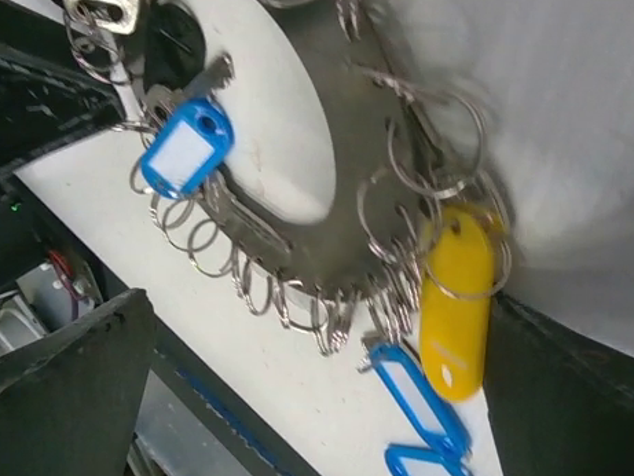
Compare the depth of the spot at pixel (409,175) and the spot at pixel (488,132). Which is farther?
The spot at pixel (409,175)
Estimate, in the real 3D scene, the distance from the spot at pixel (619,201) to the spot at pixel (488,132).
2.8 centimetres
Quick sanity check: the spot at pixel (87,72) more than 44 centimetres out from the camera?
No
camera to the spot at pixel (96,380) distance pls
10.8 centimetres
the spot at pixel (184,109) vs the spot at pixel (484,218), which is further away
The spot at pixel (184,109)
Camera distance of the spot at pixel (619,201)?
10.8 centimetres
